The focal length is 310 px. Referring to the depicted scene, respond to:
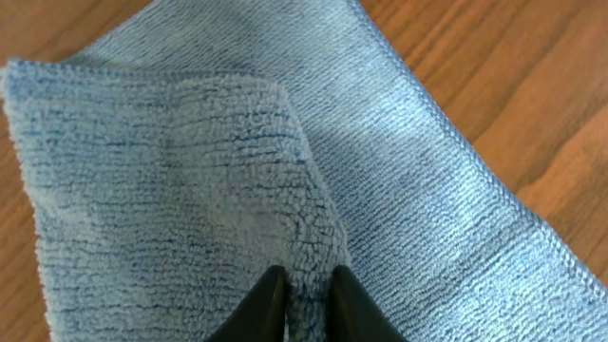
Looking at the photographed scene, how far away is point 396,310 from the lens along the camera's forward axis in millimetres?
102

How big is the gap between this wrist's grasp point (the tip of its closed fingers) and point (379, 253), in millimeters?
29

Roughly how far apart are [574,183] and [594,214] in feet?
0.04

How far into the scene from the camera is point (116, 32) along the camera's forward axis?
0.418 feet

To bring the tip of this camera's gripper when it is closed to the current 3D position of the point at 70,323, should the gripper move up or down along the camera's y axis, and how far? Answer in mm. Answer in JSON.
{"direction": "down", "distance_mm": 18}

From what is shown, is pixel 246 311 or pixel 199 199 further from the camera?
pixel 199 199

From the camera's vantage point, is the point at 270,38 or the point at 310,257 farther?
the point at 270,38

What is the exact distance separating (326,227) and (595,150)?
10.4 centimetres

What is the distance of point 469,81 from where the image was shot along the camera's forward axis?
119 millimetres

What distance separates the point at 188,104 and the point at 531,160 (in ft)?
0.42

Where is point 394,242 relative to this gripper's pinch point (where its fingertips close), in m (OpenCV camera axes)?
(0.031, -0.009, 0.011)

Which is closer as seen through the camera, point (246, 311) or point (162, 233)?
point (246, 311)

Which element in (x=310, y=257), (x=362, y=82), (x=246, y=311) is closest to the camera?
(x=246, y=311)

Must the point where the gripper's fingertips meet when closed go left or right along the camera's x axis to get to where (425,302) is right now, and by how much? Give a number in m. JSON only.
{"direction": "right", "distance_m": 0.040}

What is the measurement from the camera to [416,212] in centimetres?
10.8

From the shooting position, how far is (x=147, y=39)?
125 mm

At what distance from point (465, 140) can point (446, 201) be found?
0.081 feet

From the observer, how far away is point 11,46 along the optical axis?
0.14 m

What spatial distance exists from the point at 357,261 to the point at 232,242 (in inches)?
1.71

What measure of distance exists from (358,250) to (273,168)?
1.60 inches

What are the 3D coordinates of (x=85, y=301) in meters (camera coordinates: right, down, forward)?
(-0.077, 0.045, 0.106)

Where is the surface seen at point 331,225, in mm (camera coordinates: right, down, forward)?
(8, 17, 99)

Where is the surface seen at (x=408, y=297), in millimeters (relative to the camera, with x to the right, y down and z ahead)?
(34, 42, 103)

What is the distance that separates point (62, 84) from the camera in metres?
0.11

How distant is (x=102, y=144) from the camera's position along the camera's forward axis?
11.3 centimetres

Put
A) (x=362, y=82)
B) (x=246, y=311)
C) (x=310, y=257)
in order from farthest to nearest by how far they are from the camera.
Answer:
(x=362, y=82)
(x=310, y=257)
(x=246, y=311)

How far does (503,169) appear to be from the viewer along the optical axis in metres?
0.11
